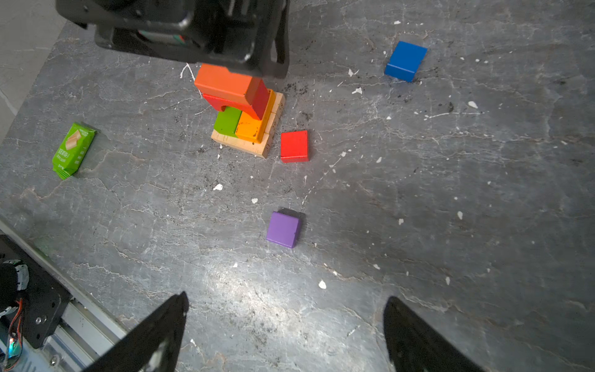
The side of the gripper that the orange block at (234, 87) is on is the left.
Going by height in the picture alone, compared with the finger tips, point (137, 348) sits lower.
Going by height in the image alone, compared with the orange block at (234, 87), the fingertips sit lower.
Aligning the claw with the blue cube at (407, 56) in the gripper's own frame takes 13.2cm to the right and 10.4cm up.
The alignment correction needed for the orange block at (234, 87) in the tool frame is 4.4cm to the left and 7.8cm up.
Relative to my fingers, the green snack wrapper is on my left.
